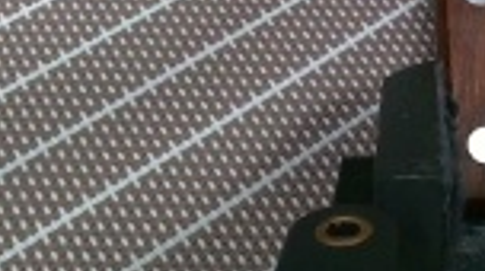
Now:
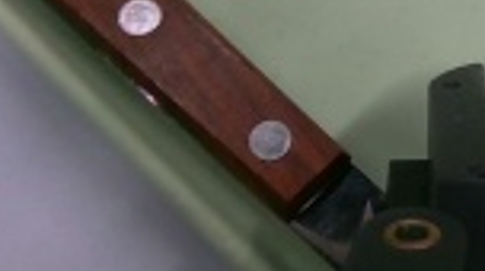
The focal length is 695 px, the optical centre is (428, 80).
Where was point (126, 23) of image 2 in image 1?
moved
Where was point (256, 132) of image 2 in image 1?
moved
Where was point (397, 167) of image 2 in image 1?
on the gripper
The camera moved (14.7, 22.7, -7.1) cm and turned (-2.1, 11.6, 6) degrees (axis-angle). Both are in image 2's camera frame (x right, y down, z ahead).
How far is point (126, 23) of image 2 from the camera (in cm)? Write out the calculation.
Match in image 1: it moved, so can't triangulate
Estimated depth ≈ 10.4 cm
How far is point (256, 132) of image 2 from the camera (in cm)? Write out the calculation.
Match in image 1: it moved, so can't triangulate
Estimated depth ≈ 10.2 cm
